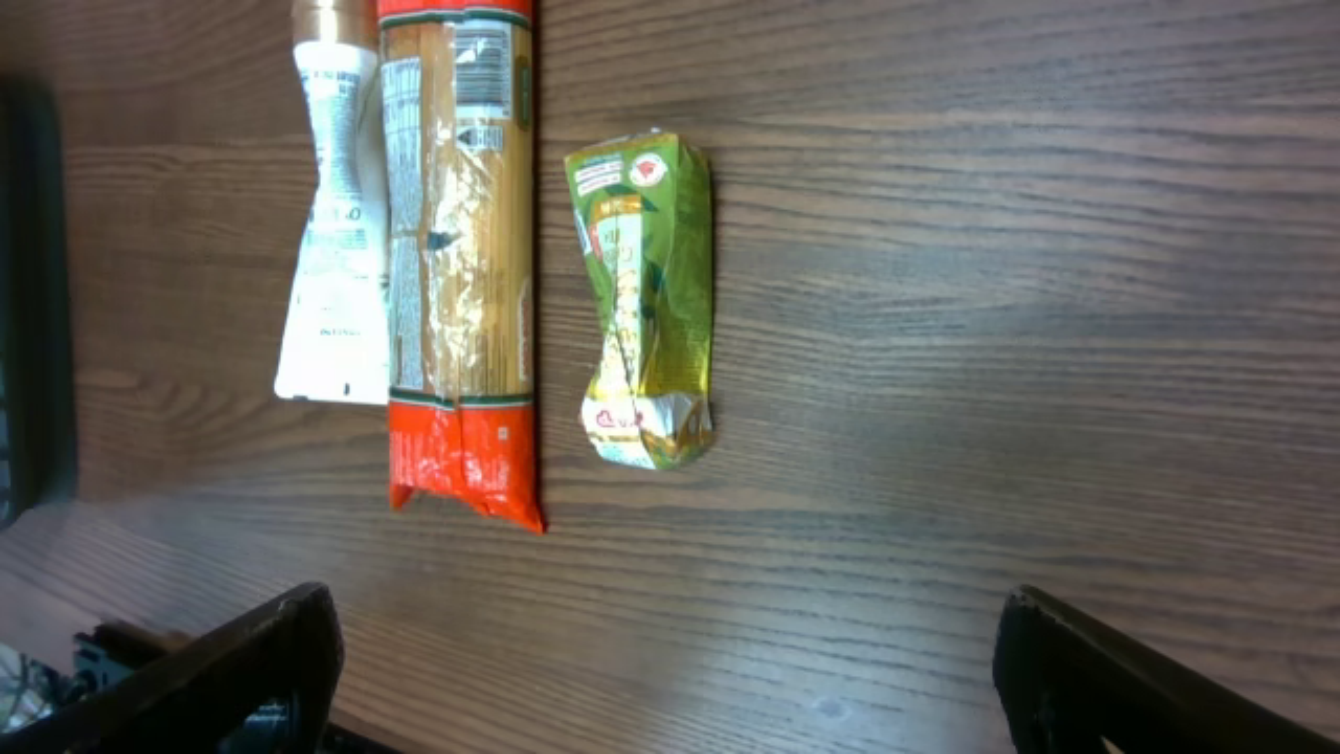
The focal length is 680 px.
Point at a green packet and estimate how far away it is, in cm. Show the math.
Location: (639, 176)
Endpoints: (635, 137), (657, 467)
Size in pixels = sqrt((657 - 635)**2 + (467 - 137)**2) = 331 px
True size ~ 13.8 cm
Distance = focal length * true size / size in pixels = 680 * 13.8 / 331 = 28.4 cm
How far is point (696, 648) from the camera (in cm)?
32.7
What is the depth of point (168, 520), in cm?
48.9
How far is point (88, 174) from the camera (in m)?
0.495
